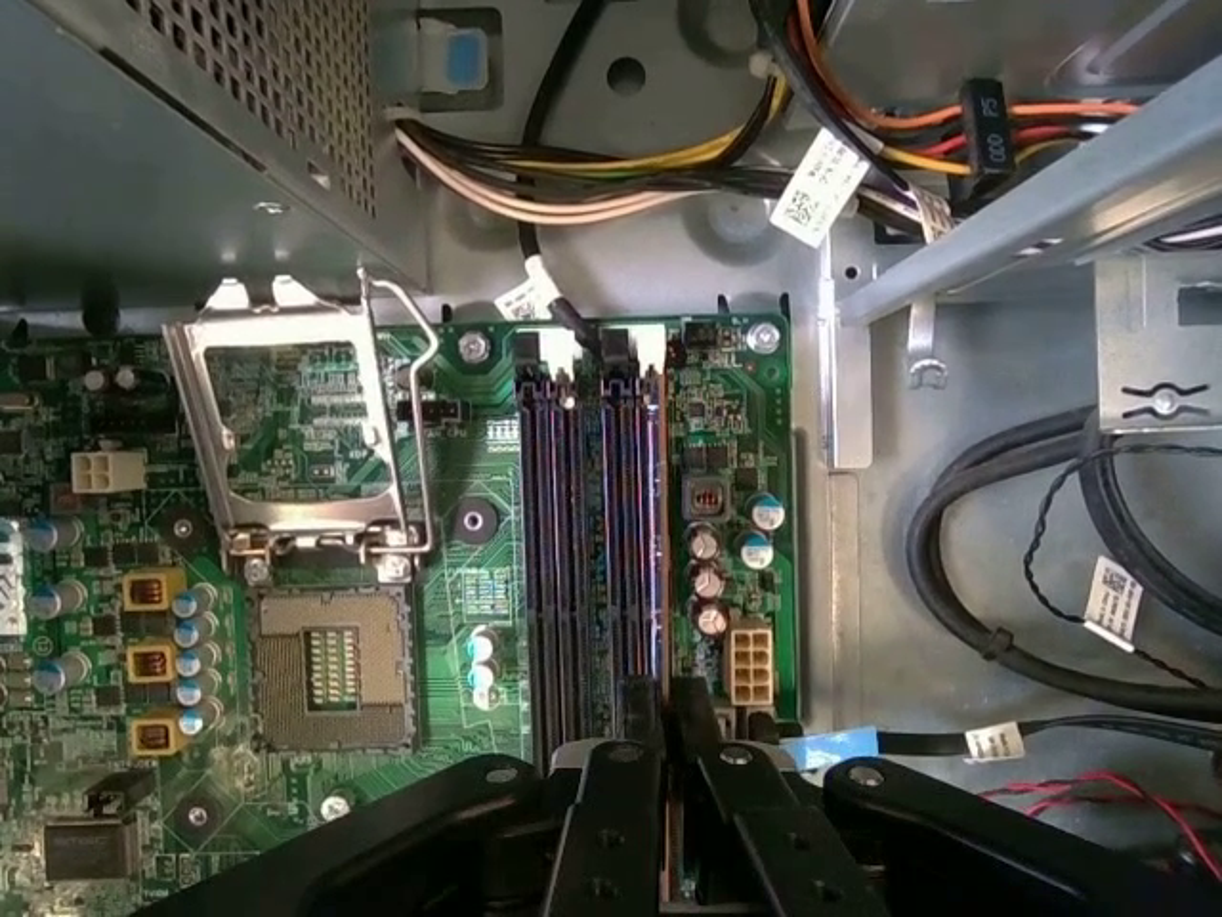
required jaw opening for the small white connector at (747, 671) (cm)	1.2
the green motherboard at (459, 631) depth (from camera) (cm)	19.2
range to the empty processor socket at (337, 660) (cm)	19.1
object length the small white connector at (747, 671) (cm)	2.1
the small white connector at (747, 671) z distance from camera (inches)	7.1
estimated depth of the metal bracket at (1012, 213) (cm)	10.4
